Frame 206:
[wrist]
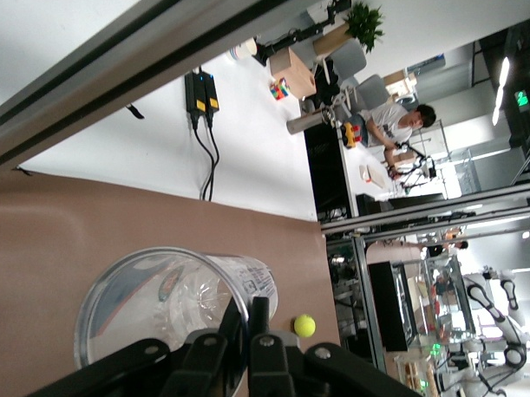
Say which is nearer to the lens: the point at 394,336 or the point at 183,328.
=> The point at 183,328 is closest.
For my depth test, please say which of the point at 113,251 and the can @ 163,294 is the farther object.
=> That's the point at 113,251.
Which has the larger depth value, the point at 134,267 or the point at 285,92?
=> My answer is the point at 285,92.
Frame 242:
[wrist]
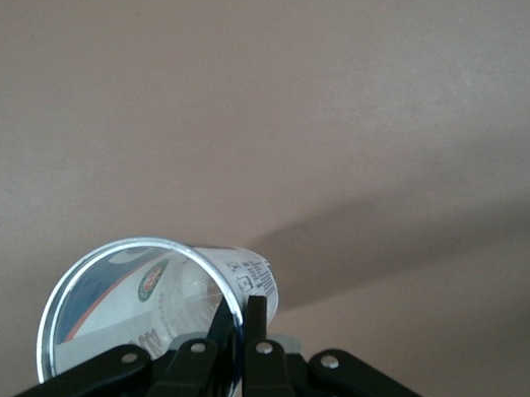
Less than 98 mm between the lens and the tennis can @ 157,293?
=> No
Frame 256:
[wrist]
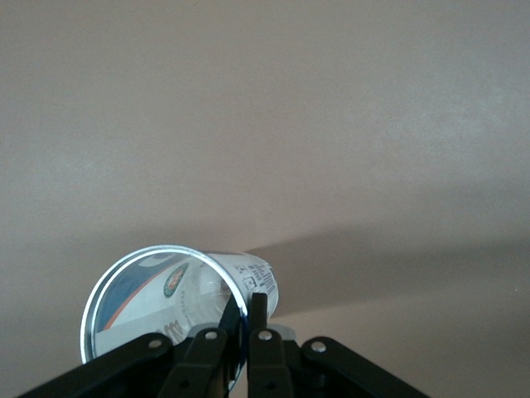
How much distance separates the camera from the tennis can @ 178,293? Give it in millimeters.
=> The tennis can @ 178,293 sits about 203 mm away.
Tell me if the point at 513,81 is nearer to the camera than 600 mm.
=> Yes
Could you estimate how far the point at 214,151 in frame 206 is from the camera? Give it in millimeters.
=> Close to 915 mm.
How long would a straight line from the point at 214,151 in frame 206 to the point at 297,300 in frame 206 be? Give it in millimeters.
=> Somewhere around 561 mm.
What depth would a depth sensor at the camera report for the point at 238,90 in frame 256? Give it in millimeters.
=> It's roughly 331 mm from the lens.
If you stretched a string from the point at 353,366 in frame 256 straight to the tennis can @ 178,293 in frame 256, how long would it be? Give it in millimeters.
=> About 132 mm apart.
